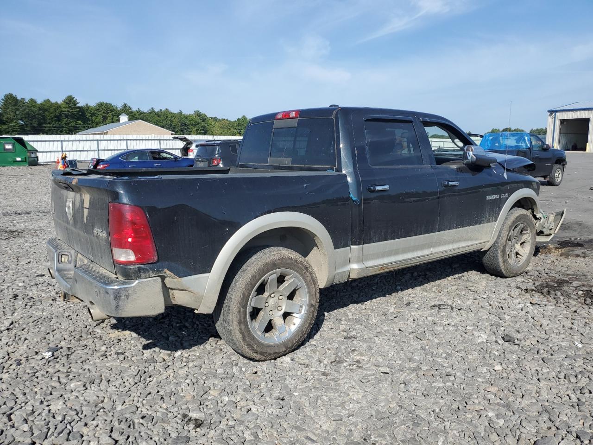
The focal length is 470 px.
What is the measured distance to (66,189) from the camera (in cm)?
373

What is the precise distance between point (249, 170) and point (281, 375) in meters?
2.23

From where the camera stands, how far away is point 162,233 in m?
3.02

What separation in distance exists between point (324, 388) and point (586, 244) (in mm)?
5938

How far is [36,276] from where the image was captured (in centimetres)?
568

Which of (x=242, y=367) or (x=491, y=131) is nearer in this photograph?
(x=242, y=367)

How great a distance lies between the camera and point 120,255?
118 inches

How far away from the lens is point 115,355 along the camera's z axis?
12.1ft

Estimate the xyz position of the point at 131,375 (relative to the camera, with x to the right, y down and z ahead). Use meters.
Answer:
(-1.18, 1.10, 3.38)

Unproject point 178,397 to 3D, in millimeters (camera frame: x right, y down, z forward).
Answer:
(-778, 1151, 3107)

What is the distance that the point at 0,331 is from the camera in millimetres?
4090

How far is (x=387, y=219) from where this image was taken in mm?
4184

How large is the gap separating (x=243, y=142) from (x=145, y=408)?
3132mm

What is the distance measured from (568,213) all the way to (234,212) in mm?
9379

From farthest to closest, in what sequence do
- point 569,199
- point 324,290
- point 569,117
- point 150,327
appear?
point 569,117, point 569,199, point 324,290, point 150,327

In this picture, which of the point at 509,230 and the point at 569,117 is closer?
the point at 509,230

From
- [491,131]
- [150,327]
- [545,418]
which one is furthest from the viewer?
[491,131]

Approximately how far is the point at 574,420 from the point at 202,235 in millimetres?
2569

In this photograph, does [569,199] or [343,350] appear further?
[569,199]

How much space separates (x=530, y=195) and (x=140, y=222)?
4699 mm

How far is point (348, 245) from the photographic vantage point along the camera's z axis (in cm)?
397

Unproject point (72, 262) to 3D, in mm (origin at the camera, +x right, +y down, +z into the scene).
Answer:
(-1740, 311, 3652)

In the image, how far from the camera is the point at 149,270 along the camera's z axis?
302 cm
